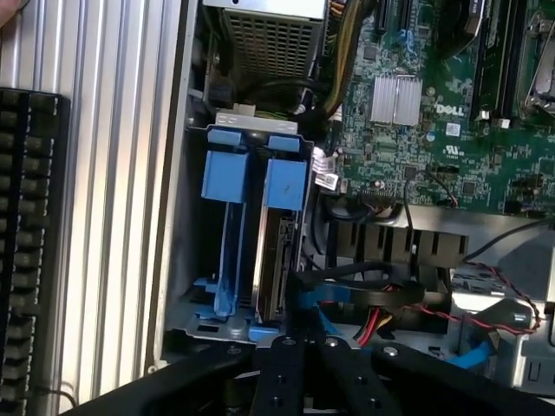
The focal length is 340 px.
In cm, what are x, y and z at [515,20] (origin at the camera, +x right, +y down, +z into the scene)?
(22.0, -17.7, 31.2)

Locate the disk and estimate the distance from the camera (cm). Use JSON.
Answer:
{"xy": [277, 259], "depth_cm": 19.4}

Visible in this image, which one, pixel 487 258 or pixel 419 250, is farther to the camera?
pixel 487 258

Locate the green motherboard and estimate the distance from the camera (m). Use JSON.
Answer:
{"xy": [416, 147], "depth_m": 0.324}

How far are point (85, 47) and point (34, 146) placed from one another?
0.115m

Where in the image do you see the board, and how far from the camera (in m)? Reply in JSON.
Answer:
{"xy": [434, 131], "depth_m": 0.324}

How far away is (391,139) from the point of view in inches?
12.73

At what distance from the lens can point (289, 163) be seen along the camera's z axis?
18.5cm

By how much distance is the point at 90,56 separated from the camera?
339 millimetres

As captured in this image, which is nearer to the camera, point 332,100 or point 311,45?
point 311,45

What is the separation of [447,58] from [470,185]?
119 mm

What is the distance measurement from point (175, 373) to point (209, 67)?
0.547 ft

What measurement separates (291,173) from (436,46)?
0.238 meters

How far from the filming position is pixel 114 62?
0.341 meters

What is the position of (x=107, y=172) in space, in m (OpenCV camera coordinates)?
(-0.173, -0.040, 0.345)

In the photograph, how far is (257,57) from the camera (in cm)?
22.9

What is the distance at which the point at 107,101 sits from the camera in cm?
34.2

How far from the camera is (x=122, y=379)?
358mm

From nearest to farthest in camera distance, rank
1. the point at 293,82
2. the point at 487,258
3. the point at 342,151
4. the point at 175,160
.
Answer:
the point at 175,160, the point at 293,82, the point at 342,151, the point at 487,258

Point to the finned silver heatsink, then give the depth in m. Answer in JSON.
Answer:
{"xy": [397, 98], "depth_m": 0.313}

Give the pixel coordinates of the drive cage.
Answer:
[177, 286]

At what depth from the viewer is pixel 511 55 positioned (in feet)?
1.031
